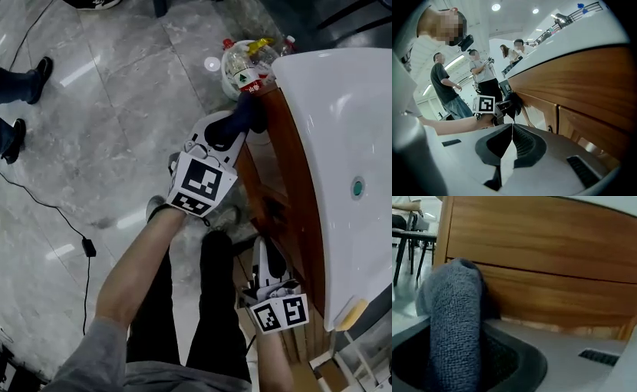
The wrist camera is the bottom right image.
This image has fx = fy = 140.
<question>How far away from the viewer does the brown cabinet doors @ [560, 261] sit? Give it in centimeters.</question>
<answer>13.3 centimeters</answer>
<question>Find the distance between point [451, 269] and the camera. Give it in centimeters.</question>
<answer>8.5 centimeters</answer>
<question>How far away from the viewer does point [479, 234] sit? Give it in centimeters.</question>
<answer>11.3 centimeters</answer>
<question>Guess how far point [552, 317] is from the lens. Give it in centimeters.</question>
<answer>15.4 centimeters</answer>
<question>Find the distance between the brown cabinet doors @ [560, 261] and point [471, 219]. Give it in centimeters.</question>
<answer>9.1 centimeters</answer>
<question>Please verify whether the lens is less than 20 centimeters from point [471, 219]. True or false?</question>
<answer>true</answer>
